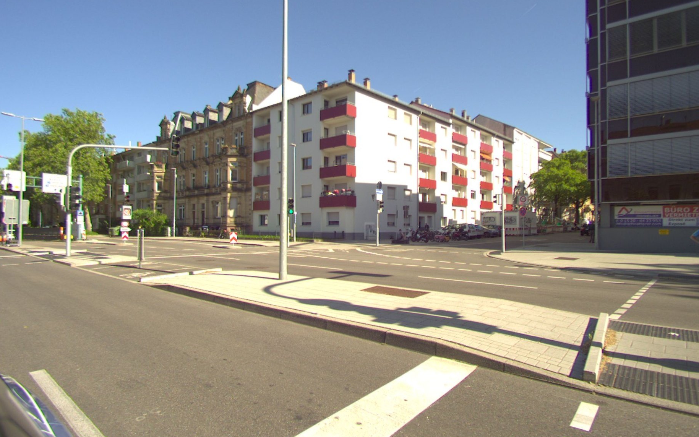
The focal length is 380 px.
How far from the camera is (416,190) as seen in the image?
43.2 m

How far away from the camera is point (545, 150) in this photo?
260 ft

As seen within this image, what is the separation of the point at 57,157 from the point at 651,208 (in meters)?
70.7

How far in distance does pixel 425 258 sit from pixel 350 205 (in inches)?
656

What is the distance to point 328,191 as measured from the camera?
38.0 m

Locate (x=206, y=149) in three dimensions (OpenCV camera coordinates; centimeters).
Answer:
(-1935, -905, 5117)

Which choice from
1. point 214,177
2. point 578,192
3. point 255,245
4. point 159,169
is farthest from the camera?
point 578,192

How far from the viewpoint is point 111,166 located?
72672mm

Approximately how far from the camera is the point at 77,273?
40.8 ft

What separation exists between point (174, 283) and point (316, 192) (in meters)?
28.1

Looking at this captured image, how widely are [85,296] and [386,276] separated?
25.2ft

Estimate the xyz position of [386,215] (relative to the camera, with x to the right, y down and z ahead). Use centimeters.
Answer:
(379, -27, 3912)

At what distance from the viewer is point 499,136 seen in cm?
6546

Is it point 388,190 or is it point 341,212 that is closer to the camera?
point 341,212

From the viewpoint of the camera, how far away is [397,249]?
87.7 feet

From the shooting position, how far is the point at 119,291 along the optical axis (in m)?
8.85

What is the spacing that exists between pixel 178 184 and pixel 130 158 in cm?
1806

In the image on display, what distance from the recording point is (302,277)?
36.4ft

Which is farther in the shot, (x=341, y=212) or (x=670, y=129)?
(x=341, y=212)

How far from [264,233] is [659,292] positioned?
37381 mm

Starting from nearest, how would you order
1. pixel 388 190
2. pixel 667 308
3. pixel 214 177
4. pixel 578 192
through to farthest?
pixel 667 308, pixel 388 190, pixel 214 177, pixel 578 192

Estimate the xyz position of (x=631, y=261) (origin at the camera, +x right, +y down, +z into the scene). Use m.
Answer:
(12.26, 1.83, 16.95)
